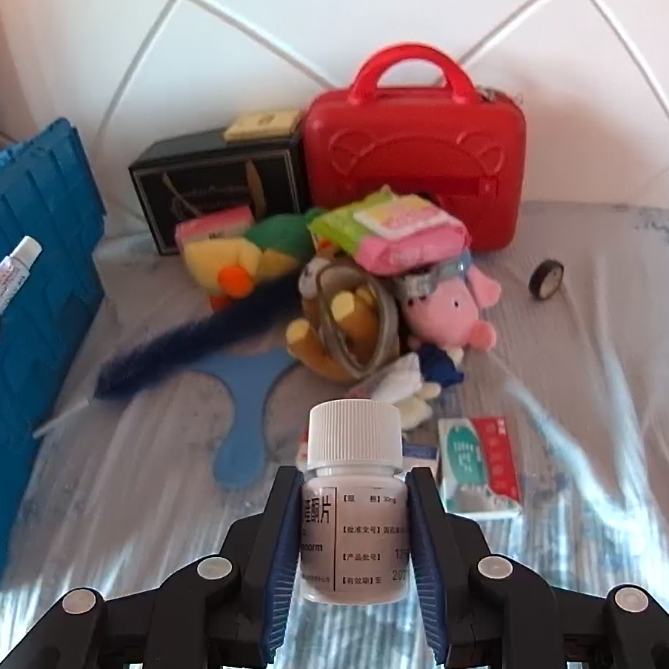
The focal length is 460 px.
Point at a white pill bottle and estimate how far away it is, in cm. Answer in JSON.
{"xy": [354, 508], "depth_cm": 10.5}
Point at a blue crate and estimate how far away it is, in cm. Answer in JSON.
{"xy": [21, 363], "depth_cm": 40.7}
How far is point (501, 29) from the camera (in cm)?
54.5
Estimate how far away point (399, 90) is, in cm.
52.7
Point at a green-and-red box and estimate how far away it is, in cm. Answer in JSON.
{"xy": [478, 464], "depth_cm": 41.7}
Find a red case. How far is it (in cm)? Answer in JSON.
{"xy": [415, 167], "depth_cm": 54.9}
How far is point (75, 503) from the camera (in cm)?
43.4
